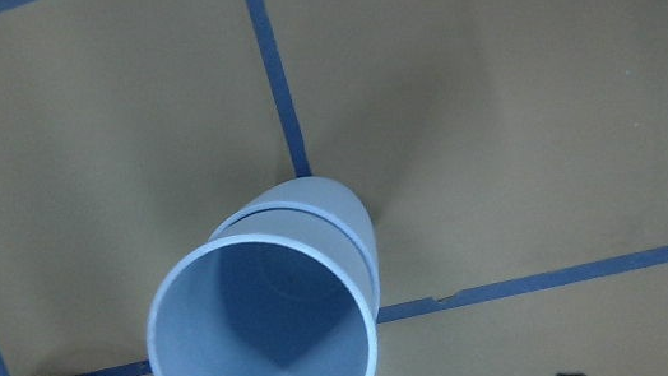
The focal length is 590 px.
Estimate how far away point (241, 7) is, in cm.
32.8
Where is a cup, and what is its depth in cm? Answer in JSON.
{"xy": [268, 311], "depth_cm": 30.9}
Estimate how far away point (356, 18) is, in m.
0.322
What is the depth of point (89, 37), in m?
0.341
